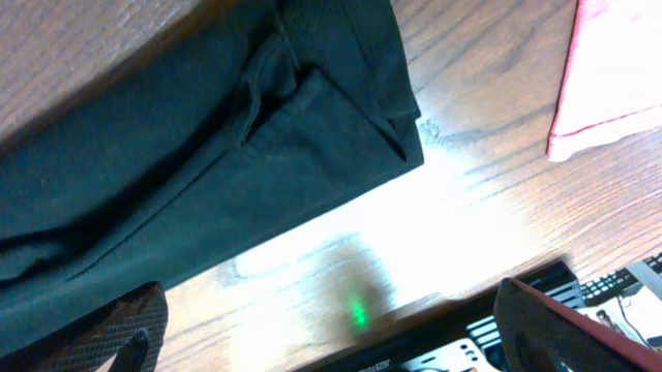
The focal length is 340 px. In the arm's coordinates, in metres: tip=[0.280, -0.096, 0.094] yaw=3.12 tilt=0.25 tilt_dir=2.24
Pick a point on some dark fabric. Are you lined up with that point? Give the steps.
Dark fabric: pixel (259, 128)
Spot straight below the gripper: (297, 140)
Error right in the image ≈ -0.019 m
Error up in the image ≈ 0.008 m
Image right, in the arm's axes = (cos(yaw), sin(yaw)) = (cos(3.12), sin(3.12)) = (-1.000, 0.022)
Image up, in the arm's axes = (-sin(yaw), cos(yaw)) = (-0.022, -1.000)
Move = error right × image right + error up × image up = -0.019 × (-1.000, 0.022) + 0.008 × (-0.022, -1.000) = (0.019, -0.008) m
Goal = tip + move = (0.280, -0.096) + (0.019, -0.008) = (0.299, -0.104) m
Distance to move = √(0.019² + (-0.008)²) = 0.021 m
Lined up (within 0.02 m)? 0.021 ≥ 0.02, so no
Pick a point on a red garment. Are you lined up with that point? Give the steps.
Red garment: pixel (610, 99)
Spot straight below the gripper: (297, 140)
Error right in the image ≈ 0.182 m
Error up in the image ≈ 0.012 m
Image right, in the arm's axes = (cos(yaw), sin(yaw)) = (cos(3.12), sin(3.12)) = (-1.000, 0.022)
Image up, in the arm's axes = (-sin(yaw), cos(yaw)) = (-0.022, -1.000)
Move = error right × image right + error up × image up = 0.182 × (-1.000, 0.022) + 0.012 × (-0.022, -1.000) = (-0.182, -0.008) m
Goal = tip + move = (0.280, -0.096) + (-0.182, -0.008) = (0.098, -0.104) m
Distance to move = √((-0.182)² + (-0.008)²) = 0.182 m
Lined up (within 0.02 m)? 0.182 ≥ 0.02, so no
